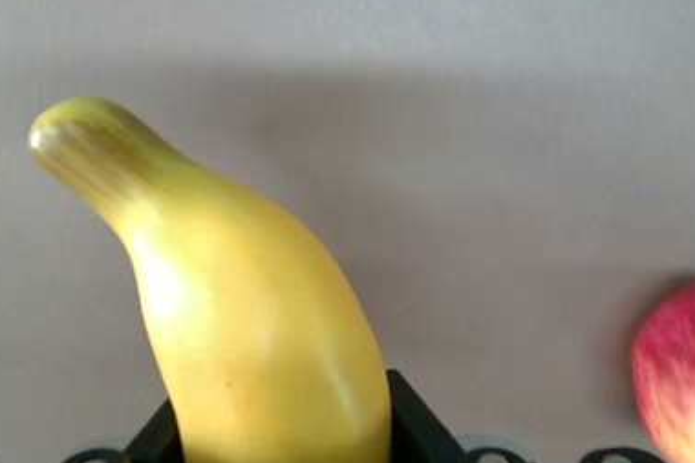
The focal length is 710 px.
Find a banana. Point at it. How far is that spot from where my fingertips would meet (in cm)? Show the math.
Where the fingertips would meet: at (299, 402), depth ~ 16.4 cm
Banana: at (258, 332), depth ~ 11.5 cm
Ahead = object depth - fingertip depth = 11.5 - 16.4 = -4.9 cm
Right of the fingertips ~ -0.4 cm
Down from the fingertips ~ -3.0 cm
Total distance = sqrt(ahead**2 + right**2 + down**2) = sqrt((-4.9)**2 + (-0.4)**2 + (-3.0)**2) = 5.8 cm
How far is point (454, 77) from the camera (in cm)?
24.5
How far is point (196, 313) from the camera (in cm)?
11.8
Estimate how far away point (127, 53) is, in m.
0.247
